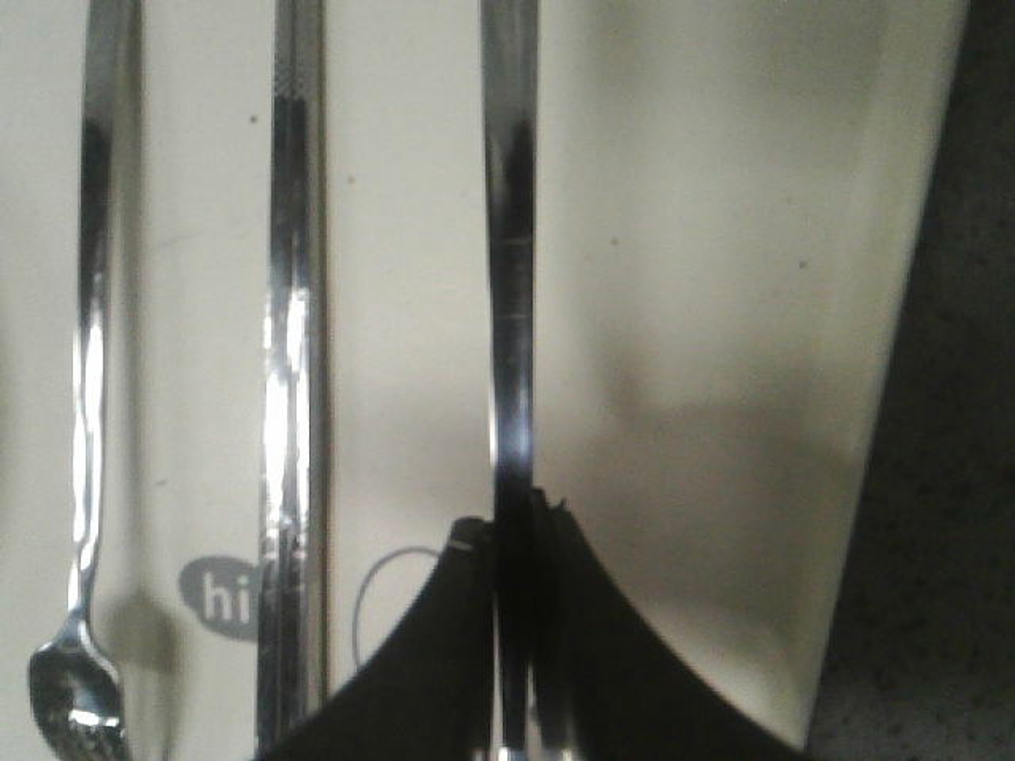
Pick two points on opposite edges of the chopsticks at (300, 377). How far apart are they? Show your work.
Real size ≈ 1.3 cm
Opposite edges: (267, 377), (328, 377)
Size in the image = 328 − 267 = 61 px
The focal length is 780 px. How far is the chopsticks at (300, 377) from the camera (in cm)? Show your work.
Depth = focal length × real size ÷ size in the image = 780 × 1.3 ÷ 61 = 16.6 cm
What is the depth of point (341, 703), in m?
0.070
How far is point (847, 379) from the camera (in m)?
0.133
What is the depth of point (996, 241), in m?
0.128
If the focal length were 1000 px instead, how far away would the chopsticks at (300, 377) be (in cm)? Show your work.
Depth = focal length × real size ÷ size in the image = 1000 × 1.3 ÷ 61 = 21.3 cm
